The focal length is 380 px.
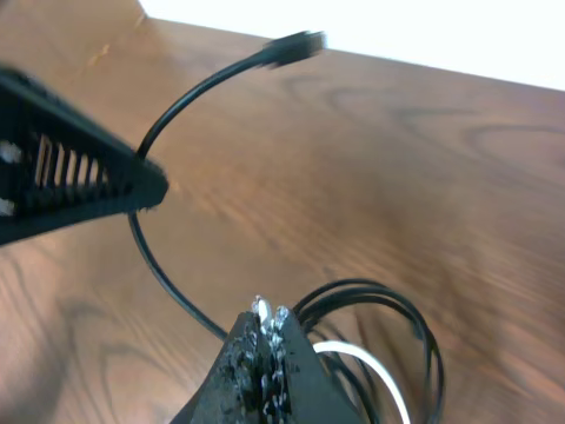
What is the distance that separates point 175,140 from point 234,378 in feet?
1.966

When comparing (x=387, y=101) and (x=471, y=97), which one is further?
(x=387, y=101)

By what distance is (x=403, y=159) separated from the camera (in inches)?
18.93

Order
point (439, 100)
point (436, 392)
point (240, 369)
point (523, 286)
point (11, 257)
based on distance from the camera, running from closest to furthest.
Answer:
point (240, 369)
point (436, 392)
point (523, 286)
point (439, 100)
point (11, 257)

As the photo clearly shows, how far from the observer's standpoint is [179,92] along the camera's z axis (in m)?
0.696

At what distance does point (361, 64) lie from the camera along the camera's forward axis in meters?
0.598

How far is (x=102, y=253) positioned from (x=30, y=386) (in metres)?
0.184

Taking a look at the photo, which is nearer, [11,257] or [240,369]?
[240,369]

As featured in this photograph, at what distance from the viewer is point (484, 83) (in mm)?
512

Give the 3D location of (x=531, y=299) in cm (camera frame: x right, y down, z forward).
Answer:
(22.6, 8.0, 36.0)

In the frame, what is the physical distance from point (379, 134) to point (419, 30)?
15.6 cm

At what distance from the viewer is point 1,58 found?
0.729 metres

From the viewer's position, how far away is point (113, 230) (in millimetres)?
551

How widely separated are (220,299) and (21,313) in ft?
1.001

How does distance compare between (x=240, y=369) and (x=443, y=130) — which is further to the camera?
(x=443, y=130)

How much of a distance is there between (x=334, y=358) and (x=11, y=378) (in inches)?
16.13

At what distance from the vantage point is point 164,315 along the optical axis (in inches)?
17.80

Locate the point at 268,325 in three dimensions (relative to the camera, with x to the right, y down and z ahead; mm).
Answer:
(-3, 26, 87)

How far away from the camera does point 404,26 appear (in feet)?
1.750

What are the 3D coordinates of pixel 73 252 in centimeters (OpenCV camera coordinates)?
(-31.1, 6.0, 54.8)

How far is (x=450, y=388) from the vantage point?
0.339 metres

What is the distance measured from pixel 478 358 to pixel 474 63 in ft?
1.232

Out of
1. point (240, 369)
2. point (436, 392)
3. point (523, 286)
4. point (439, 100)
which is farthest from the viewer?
point (439, 100)
